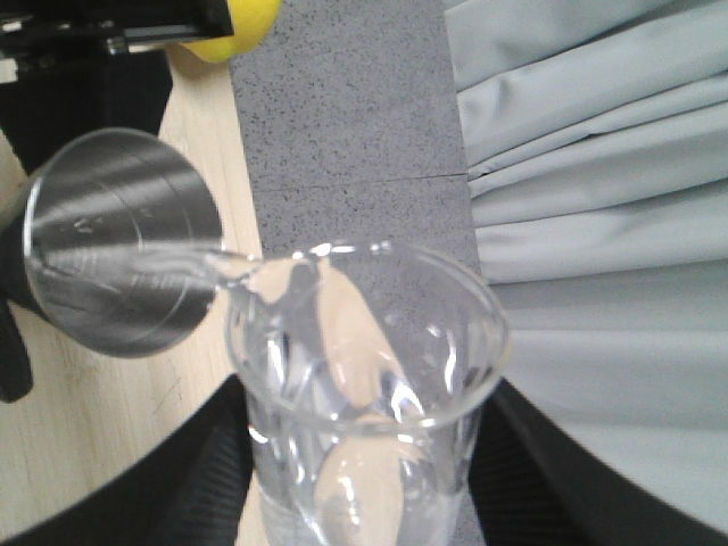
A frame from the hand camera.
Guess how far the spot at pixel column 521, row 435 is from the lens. 8.8cm
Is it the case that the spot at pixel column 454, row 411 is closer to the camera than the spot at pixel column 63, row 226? yes
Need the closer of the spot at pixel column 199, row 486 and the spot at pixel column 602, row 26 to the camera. the spot at pixel column 199, row 486
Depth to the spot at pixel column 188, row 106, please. 27.9cm
